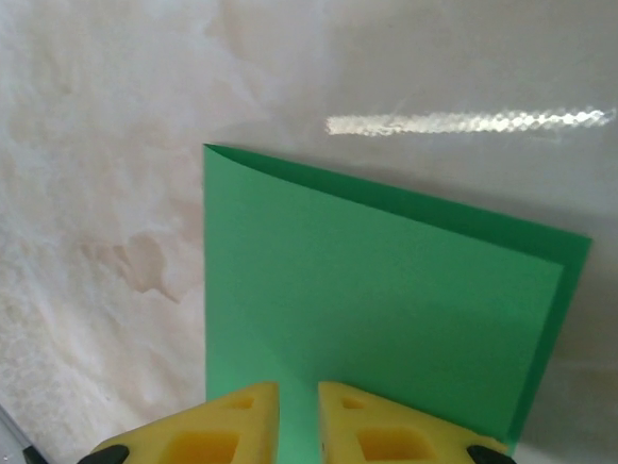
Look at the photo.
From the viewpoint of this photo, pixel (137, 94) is 135 mm away.
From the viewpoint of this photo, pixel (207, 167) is 119 mm away.
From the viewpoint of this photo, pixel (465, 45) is 72 mm away.
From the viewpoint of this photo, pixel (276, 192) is 103 mm away.
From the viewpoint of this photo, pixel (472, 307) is 73 mm away.
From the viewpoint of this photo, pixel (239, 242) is 118 mm away.
